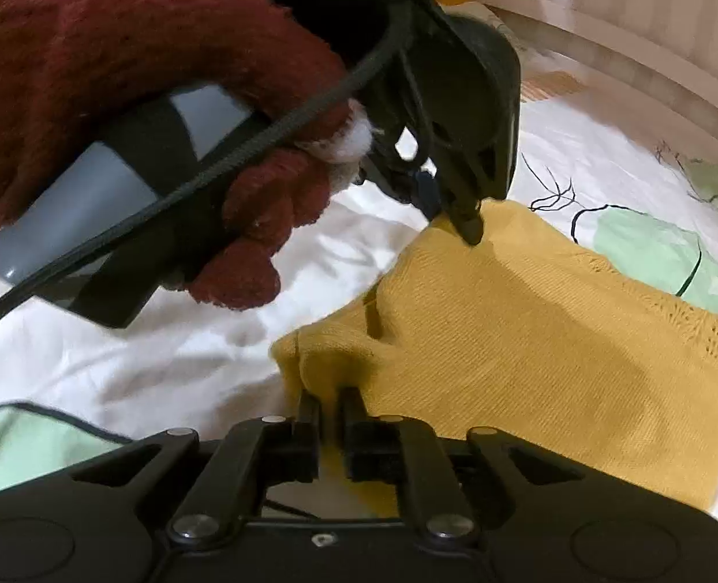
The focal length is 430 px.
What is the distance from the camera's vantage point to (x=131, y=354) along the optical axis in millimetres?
171

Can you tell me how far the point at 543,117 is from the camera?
2.159 feet

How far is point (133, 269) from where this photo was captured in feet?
0.357

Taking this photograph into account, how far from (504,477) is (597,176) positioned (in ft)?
1.885

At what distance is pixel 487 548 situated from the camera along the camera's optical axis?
0.169 feet

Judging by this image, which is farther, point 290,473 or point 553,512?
point 290,473

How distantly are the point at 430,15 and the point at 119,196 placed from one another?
4.47 inches

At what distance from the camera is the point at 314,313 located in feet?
0.716

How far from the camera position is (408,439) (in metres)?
0.083

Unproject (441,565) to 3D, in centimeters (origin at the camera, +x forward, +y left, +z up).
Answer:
(5.0, -1.2, -3.7)

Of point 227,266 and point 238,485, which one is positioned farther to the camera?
point 227,266

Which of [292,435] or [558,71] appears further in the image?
[558,71]

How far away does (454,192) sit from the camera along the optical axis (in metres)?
0.179

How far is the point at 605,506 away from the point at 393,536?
0.036m

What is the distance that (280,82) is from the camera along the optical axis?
0.105 meters

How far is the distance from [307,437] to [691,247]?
0.540 metres

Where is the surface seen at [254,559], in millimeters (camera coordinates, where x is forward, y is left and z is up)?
(50, 14, -37)

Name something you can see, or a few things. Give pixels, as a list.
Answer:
- dark red glove [90,67]
